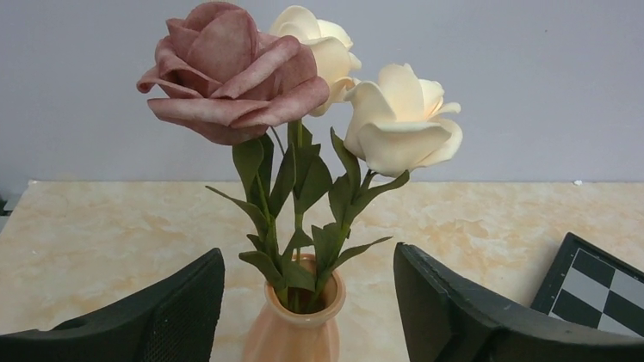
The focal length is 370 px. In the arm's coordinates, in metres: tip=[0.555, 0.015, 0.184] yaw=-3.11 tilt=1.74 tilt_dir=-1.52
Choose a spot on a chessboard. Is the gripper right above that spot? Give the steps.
Chessboard: at (597, 292)
Going straight down, the gripper lands at: (302, 316)
Gap right in the image ~ 0.280 m
Gap up in the image ~ 0.106 m
Image right, in the arm's axes = (cos(yaw), sin(yaw)) = (cos(-3.11), sin(-3.11)) = (-1.000, -0.032)
Image up, in the arm's axes = (-sin(yaw), cos(yaw)) = (0.032, -1.000)
Move = gap right * image right + gap up * image up = 0.280 * (-1.000, -0.032) + 0.106 * (0.032, -1.000) = (-0.277, -0.115) m
New position = tip + move = (0.555, 0.015) + (-0.277, -0.115) = (0.278, -0.100) m
Length of the move = sqrt((-0.277)**2 + (-0.115)**2) = 0.300 m
Lined up (within 0.02 m)? 0.300 >= 0.02, so no
